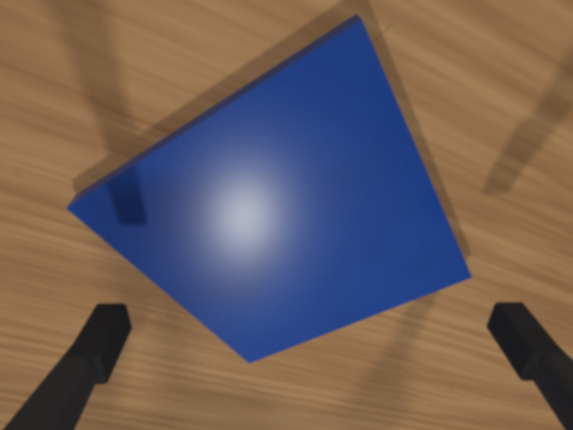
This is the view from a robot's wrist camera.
Estimate, in the real 3D scene, the distance from the tile near <285, 204> to pixel <224, 189>.
(a) 9mm
(b) 20mm
Answer:
(b)
The tile near <285, 204> — depth?
(a) 185mm
(b) 122mm
(c) 280mm
Answer:
(b)
Pixel <204, 175> is how far from the camera?
(a) 115mm
(b) 56mm
(c) 27mm
(d) 13mm
Answer:
(a)
dist pixel <67, 193> to pixel <204, 175>?
(a) 48mm
(b) 26mm
Answer:
(a)
